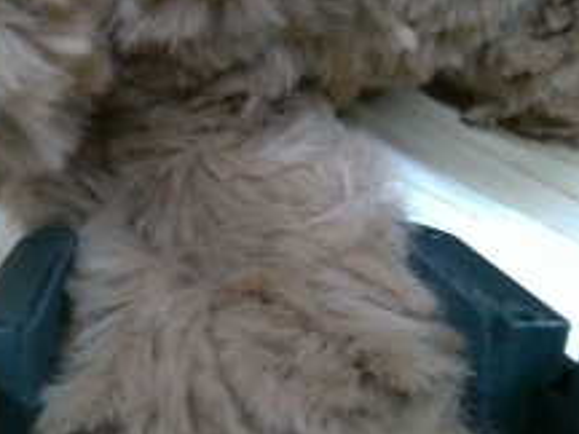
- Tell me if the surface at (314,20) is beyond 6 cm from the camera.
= Yes
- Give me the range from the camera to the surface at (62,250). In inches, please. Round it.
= 3
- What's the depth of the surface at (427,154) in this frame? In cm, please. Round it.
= 15
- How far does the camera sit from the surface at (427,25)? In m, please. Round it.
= 0.10
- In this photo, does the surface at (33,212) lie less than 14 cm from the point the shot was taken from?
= Yes
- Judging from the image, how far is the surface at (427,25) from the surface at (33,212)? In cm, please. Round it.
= 7
